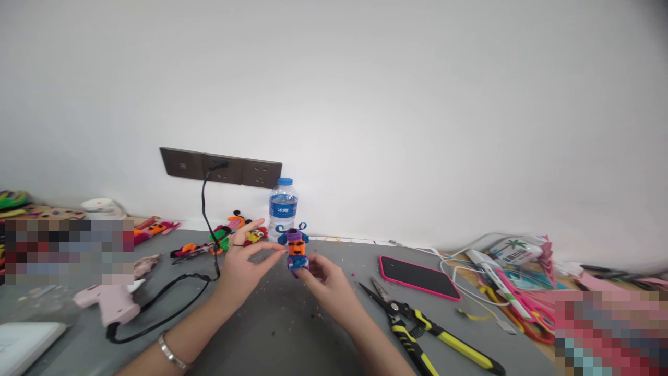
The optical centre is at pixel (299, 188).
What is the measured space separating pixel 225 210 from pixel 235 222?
0.178 ft

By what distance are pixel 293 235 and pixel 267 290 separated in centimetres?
15.1

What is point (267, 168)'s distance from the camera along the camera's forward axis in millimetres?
346

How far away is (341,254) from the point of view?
0.406 m

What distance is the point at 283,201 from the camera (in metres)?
0.352

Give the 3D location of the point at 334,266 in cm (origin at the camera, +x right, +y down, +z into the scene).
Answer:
(5.6, 16.4, 25.8)

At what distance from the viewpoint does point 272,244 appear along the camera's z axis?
0.268 m

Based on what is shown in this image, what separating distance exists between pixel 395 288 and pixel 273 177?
0.399 meters

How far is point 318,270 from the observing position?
0.988ft

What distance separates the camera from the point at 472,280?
391 millimetres

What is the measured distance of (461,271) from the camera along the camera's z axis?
40.3 cm

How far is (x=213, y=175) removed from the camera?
366 mm

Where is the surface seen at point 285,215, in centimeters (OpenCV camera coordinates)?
(-2.9, 7.7, 36.1)

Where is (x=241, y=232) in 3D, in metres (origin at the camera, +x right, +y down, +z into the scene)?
(-0.097, 0.097, 0.277)

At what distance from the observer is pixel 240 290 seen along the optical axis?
22.6cm

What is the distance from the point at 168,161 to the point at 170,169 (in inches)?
0.94
